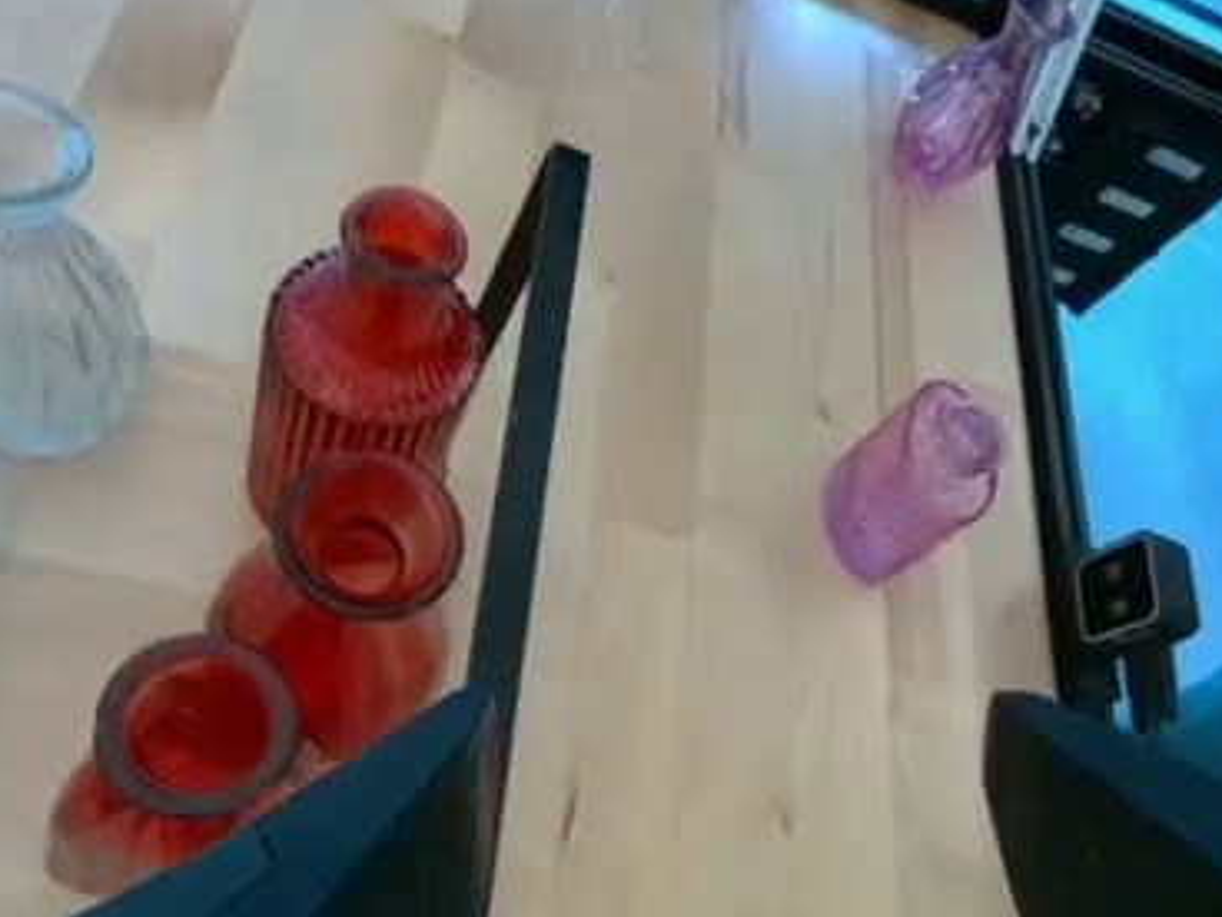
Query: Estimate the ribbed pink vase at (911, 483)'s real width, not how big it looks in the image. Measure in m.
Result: 0.055 m
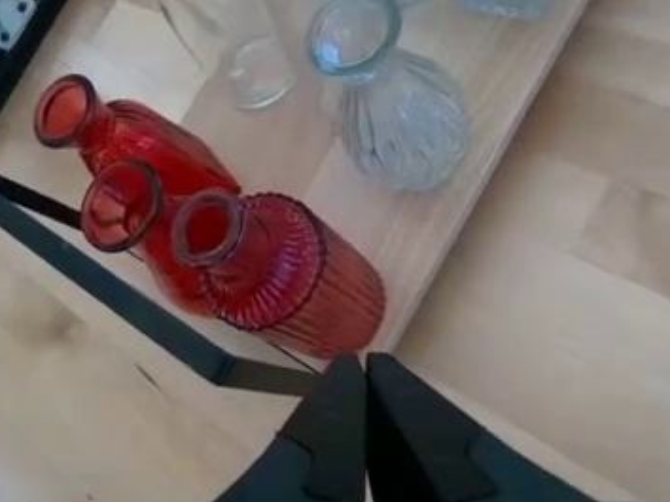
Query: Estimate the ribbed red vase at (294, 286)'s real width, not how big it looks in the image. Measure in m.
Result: 0.055 m
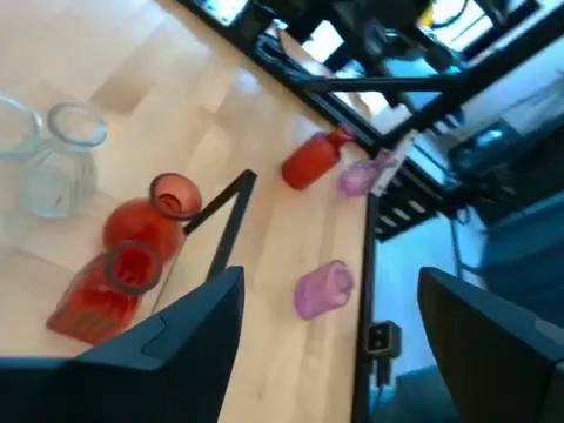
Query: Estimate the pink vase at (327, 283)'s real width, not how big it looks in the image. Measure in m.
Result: 0.056 m
